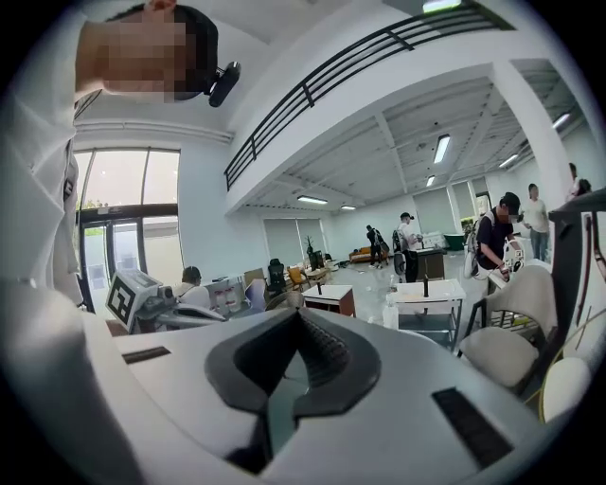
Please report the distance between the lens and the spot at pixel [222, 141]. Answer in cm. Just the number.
370.2
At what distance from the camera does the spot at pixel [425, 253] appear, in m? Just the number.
2.542
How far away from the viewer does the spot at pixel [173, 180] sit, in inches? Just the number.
117.9
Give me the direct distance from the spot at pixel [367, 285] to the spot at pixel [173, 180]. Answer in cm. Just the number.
601.6
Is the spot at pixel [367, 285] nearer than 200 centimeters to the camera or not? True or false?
False.
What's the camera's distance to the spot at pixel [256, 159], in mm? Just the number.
2391
